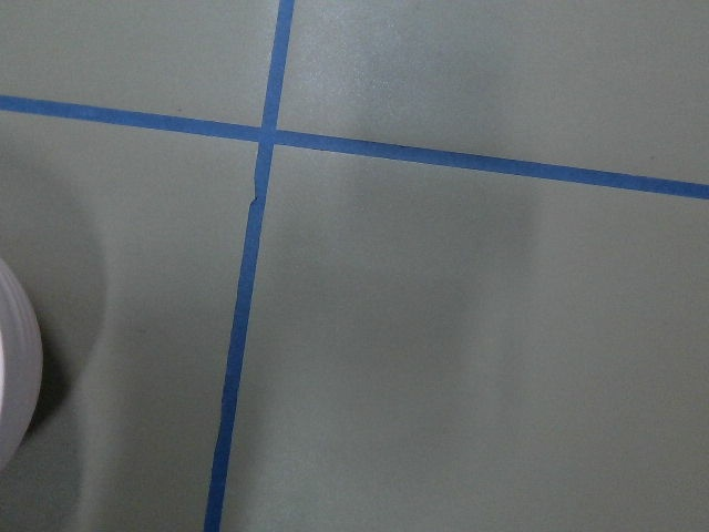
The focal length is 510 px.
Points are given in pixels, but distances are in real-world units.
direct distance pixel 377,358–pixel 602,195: 18.7 cm
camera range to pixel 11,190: 33.6 cm
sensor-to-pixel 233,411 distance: 32.9 cm
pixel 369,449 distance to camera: 33.0 cm
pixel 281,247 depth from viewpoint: 33.8 cm
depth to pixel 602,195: 34.6 cm
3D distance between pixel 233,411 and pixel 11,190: 20.6 cm
